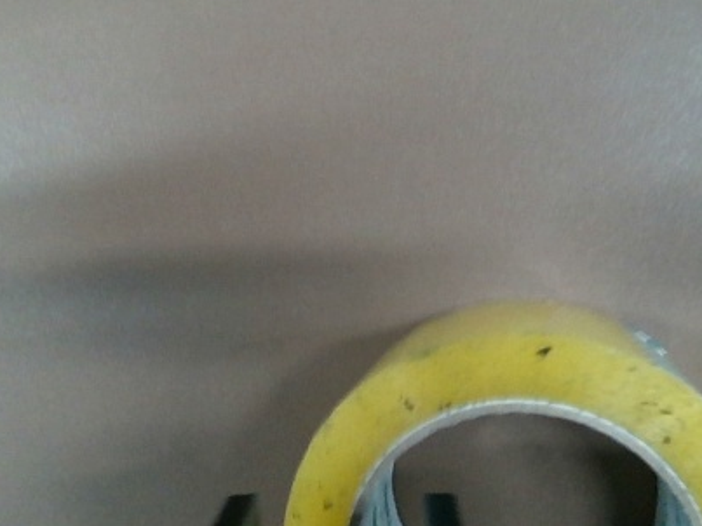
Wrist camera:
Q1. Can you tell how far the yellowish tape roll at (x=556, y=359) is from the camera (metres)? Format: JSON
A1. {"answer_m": 0.138}

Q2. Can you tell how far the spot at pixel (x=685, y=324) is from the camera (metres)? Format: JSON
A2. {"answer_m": 0.176}

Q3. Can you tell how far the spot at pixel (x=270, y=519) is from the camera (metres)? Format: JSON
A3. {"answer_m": 0.209}

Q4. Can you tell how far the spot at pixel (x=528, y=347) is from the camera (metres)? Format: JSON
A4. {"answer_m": 0.139}

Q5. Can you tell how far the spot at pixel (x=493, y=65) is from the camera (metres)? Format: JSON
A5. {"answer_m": 0.184}

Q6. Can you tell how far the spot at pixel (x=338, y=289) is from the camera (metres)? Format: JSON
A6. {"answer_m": 0.199}

